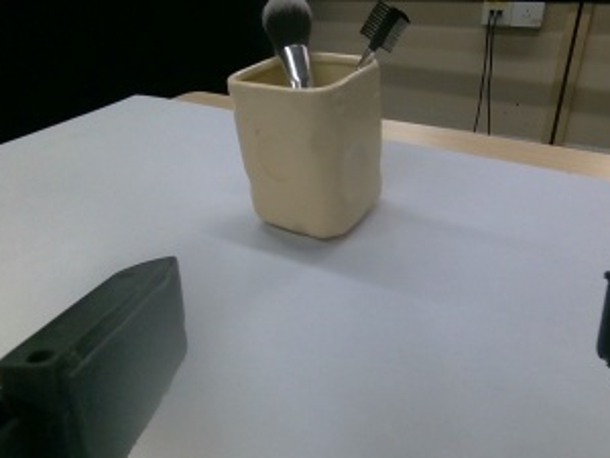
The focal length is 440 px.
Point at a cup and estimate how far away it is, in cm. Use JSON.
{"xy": [310, 147], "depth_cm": 26.7}
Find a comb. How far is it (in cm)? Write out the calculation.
Location: (381, 29)
Edge pixels: (362, 25), (392, 44)
Span in the image = √((392 - 362)² + (44 - 25)²) = 36 px
Real span ≈ 2.3 cm
Depth = focal length × real span / span in the image = 440 × 2.3 / 36 = 28.1 cm
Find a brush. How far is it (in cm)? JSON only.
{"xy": [289, 31], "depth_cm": 30.4}
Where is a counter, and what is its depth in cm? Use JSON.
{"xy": [489, 306], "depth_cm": 25.5}
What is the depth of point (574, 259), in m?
0.284
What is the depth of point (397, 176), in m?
0.390
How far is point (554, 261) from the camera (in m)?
0.284
